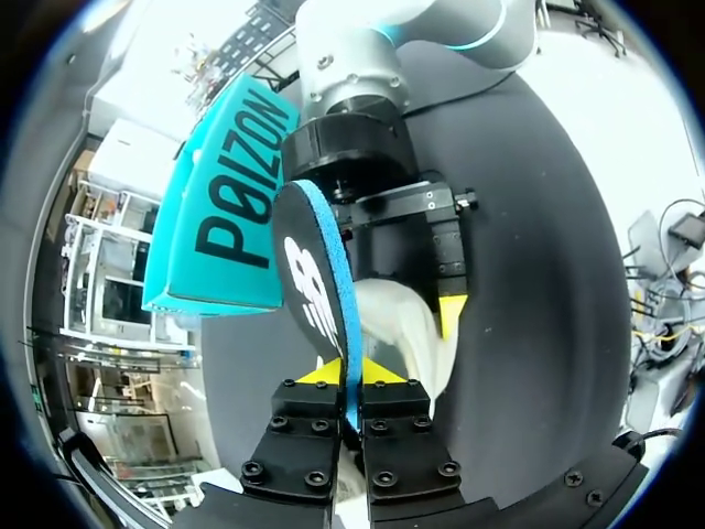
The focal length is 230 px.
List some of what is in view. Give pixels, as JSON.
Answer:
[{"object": "insole", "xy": [317, 292]}]

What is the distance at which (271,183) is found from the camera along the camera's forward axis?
0.312 meters

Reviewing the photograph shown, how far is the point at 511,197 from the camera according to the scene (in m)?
0.172

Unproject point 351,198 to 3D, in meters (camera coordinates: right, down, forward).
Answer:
(-0.001, -0.051, 0.160)

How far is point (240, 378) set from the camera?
13.11 inches

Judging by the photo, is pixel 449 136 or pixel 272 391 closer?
pixel 449 136

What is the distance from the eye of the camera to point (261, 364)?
12.08 inches

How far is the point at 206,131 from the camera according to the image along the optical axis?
38.5 centimetres

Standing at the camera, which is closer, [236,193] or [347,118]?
[347,118]

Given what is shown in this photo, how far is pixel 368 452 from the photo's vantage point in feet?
0.177

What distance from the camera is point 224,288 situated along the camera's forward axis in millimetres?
230

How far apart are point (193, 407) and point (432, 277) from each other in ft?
11.168

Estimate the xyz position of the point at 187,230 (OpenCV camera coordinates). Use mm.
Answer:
(-175, -41, 199)

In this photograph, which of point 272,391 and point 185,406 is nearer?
point 272,391

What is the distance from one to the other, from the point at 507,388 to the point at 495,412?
0.079 feet

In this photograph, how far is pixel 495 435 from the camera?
136mm

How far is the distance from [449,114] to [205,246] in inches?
12.74

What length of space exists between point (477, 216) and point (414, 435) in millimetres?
190
